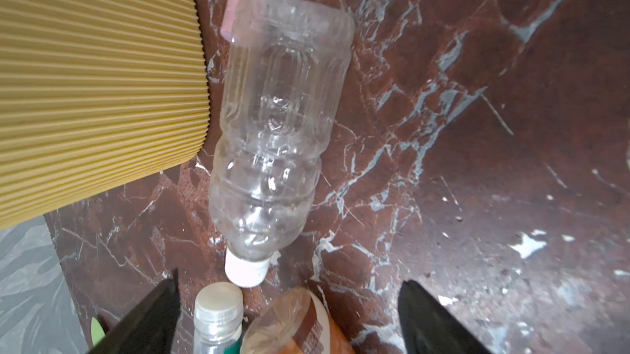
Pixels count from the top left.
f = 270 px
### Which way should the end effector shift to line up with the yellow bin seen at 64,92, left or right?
left

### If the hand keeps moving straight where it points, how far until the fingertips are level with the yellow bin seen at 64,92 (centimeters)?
7.0 cm

